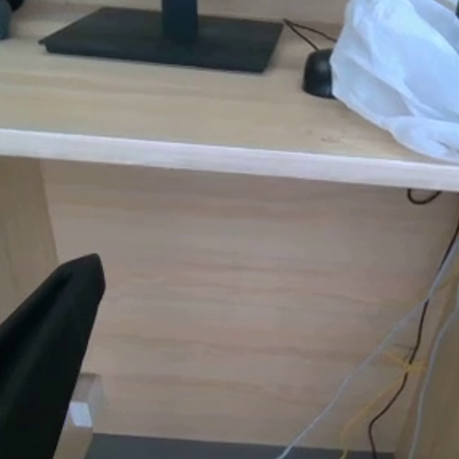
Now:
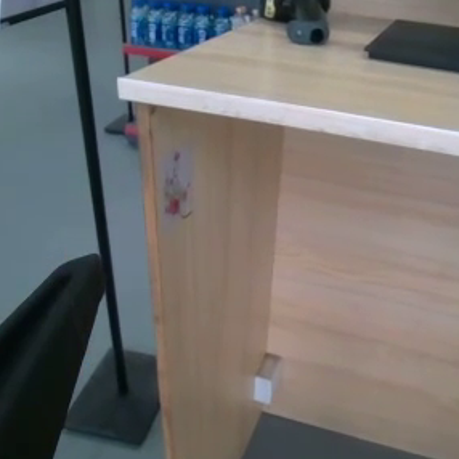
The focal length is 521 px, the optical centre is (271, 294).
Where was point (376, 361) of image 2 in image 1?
[193, 362]
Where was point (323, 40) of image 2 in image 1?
[1, 34]
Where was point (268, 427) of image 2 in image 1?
[102, 449]
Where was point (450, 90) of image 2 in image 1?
[108, 84]
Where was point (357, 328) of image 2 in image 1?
[164, 331]
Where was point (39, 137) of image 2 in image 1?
out of view
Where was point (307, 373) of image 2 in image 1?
[128, 385]
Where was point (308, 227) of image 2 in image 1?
[86, 235]
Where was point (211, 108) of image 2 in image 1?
out of view
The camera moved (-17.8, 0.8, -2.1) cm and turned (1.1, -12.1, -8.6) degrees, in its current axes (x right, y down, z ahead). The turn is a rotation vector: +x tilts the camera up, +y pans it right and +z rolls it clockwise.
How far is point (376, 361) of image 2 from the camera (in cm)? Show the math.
Match in image 1: (193, 362)
Lens distortion: small
Corrected for the turn = (193, 362) rotated by (-1.1, 12.1, 8.6) degrees = (293, 367)
Disparity in x = 293 - 376 = -83 px
Pixels from centre = 293 - 271 = 22 px
Depth = (focal length × move right - pixels from centre × move ahead) / disparity = (521 × (-17.8) - 22 × (-2.1)) / (-83) = (-9273.8 - (-46.2)) / (-83) = -9227.6 / (-83) = 111.2 cm
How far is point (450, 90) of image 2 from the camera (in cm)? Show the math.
Match in image 1: (108, 84)
Lens distortion: small
Corrected for the turn = (108, 84) rotated by (-1.1, 12.1, 8.6) degrees = (254, 90)
Disparity in x = 254 - 450 = -196 px
Pixels from centre = 254 - 271 = -17 px
Depth = (focal length × move right - pixels from centre × move ahead) / disparity = (521 × (-17.8) - (-17) × (-2.1)) / (-196) = (-9273.8 - 35.7) / (-196) = -9309.5 / (-196) = 47.5 cm
